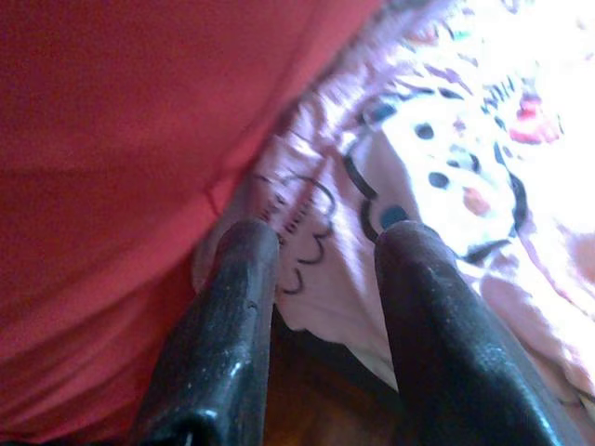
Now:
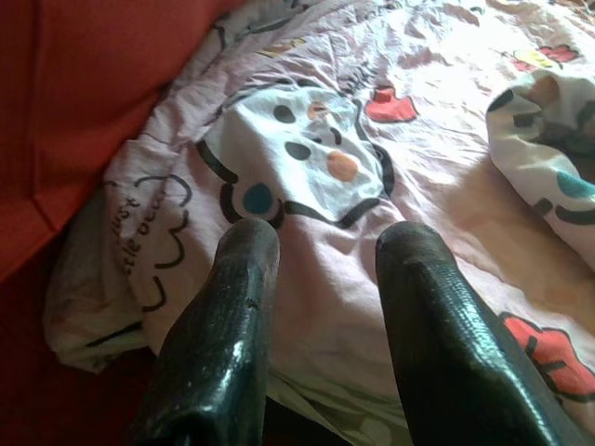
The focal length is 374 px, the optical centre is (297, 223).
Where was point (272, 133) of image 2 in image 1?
[413, 155]
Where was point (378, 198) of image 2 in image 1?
[508, 238]
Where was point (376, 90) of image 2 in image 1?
[522, 102]
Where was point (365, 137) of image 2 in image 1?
[503, 163]
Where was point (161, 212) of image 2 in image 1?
[308, 218]
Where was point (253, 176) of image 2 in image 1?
[391, 196]
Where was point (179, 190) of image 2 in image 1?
[325, 201]
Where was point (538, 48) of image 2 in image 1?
out of view
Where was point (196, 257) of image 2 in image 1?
[335, 263]
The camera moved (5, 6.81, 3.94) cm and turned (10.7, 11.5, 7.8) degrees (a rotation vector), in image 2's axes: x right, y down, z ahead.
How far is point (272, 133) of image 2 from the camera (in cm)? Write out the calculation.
Match in image 1: (413, 155)
Lens distortion: small
Corrected for the turn = (413, 155) rotated by (-10.7, -11.5, -7.8) degrees = (328, 218)
Parallax in y = 218 - 133 = 85 px
Pixels from centre = 218 - 223 = -5 px
Depth = (focal length * move down - pixels from centre * move ahead) / parallax = (374 * 6.81 - (-5) * 3.94) / 85 = (2546.94 - (-19.7)) / 85 = 2566.64 / 85 = 30.2 cm
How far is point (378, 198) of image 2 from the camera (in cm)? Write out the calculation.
Match in image 1: (508, 238)
Lens distortion: small
Corrected for the turn = (508, 238) rotated by (-10.7, -11.5, -7.8) degrees = (425, 283)
Parallax in y = 283 - 198 = 85 px
Pixels from centre = 283 - 223 = 60 px
Depth = (focal length * move down - pixels from centre * move ahead) / parallax = (374 * 6.81 - 60 * 3.94) / 85 = (2546.94 - 236.4) / 85 = 2310.54 / 85 = 27.2 cm
